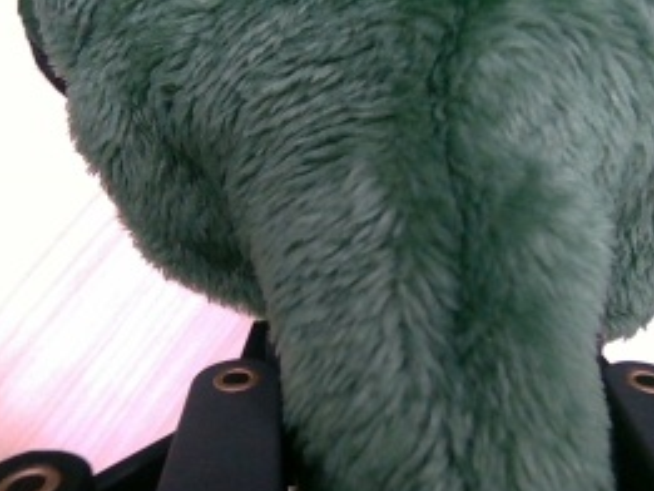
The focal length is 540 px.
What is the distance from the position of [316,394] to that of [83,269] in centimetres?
23.9

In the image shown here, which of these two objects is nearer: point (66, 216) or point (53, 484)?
point (53, 484)

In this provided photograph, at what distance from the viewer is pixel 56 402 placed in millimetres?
252

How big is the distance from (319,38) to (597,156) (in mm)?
39

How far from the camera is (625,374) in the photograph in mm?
75

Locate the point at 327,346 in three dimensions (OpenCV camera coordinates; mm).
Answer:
(0, 13, 67)

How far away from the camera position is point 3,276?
10.78 inches

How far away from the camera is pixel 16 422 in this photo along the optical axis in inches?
9.79

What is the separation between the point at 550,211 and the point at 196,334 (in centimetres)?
22.2

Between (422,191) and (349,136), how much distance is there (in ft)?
0.037

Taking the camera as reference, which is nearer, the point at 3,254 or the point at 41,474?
the point at 41,474

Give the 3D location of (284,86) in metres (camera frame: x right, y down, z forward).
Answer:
(-0.005, -0.020, 0.069)

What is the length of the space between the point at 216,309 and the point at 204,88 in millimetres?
204

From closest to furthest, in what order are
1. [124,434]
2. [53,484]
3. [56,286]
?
[53,484] → [124,434] → [56,286]

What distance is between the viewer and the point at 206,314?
26.5 cm

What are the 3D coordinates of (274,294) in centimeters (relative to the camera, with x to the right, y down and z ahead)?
(-0.7, 0.6, 7.2)

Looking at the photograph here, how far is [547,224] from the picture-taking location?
6.4cm

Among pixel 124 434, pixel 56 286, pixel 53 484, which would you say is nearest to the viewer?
pixel 53 484

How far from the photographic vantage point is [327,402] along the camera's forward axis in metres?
0.067

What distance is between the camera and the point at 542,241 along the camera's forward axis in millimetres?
63

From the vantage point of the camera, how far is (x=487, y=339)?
0.062m

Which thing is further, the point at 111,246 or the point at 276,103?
the point at 111,246

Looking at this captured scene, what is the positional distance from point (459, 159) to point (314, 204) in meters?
0.019
